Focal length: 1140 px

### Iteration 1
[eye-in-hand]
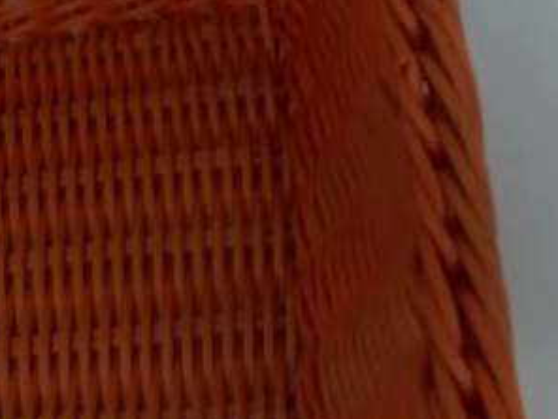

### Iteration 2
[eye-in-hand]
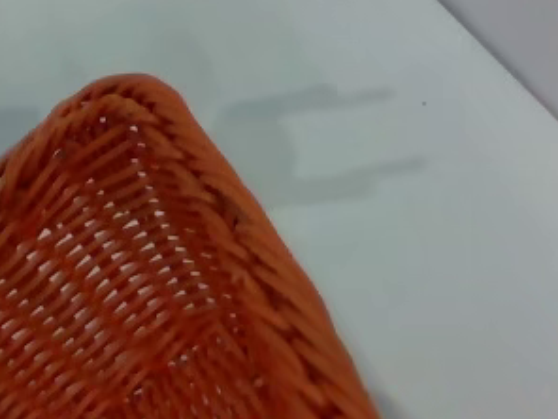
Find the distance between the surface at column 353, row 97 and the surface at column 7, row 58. 0.233 m
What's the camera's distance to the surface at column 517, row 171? 0.561 m
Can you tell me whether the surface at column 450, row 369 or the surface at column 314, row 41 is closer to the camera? The surface at column 450, row 369
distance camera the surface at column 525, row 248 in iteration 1 0.318 m
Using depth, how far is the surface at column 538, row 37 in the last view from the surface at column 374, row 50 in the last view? 0.112 m
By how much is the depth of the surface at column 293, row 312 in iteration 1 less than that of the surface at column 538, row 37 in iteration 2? 0.270 m
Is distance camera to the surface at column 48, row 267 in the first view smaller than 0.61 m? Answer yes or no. Yes
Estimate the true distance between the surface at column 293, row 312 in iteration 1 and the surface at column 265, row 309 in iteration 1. 0.008 m
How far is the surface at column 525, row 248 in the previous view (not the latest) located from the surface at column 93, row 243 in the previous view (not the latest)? 0.121 m
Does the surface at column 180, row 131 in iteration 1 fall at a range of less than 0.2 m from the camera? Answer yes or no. No
